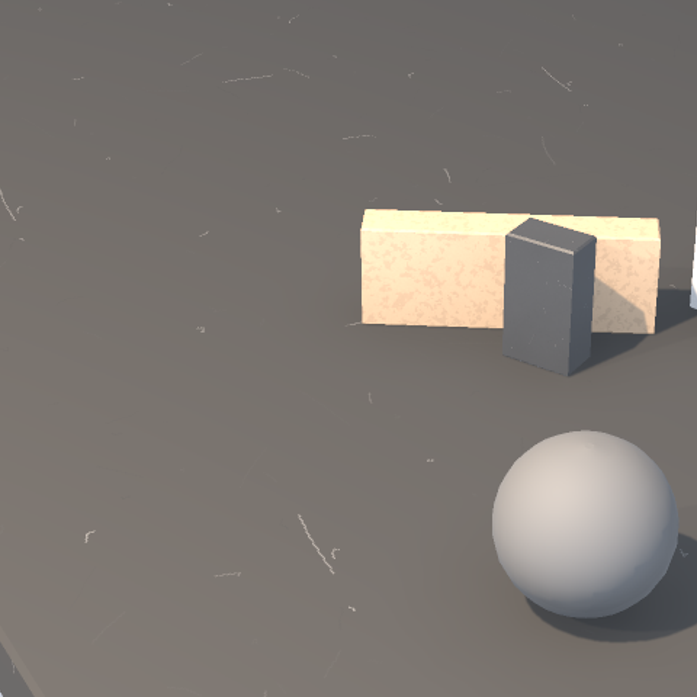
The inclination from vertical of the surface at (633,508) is 40°.
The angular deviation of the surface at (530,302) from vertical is 0°.
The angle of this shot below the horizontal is 30°.
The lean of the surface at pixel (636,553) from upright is 13°.
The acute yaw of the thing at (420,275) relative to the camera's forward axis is 84°.
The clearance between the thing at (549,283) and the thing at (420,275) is 0.5cm.
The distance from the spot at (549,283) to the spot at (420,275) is 5.9cm.
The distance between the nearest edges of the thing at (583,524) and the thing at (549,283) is 10.5cm.
